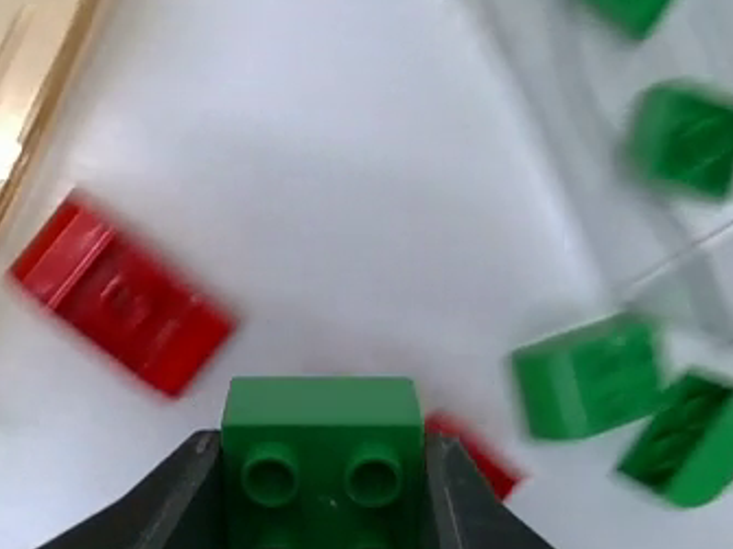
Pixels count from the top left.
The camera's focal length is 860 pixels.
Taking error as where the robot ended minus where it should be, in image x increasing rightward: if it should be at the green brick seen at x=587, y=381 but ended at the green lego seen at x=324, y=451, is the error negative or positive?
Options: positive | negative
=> negative
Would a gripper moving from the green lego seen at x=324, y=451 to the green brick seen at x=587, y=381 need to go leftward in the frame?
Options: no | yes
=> no
